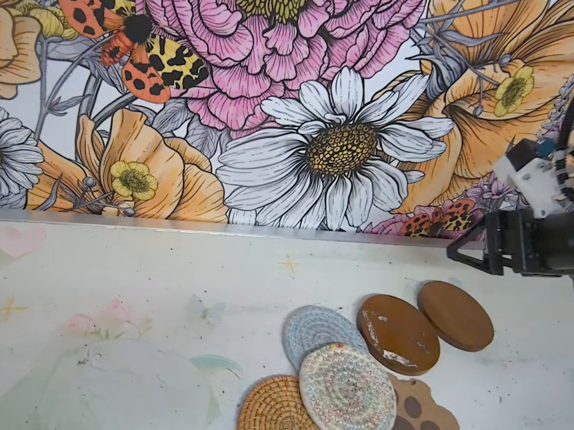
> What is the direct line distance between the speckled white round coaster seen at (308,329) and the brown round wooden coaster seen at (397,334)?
12.0cm
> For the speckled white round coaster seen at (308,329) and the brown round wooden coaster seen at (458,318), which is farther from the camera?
the brown round wooden coaster
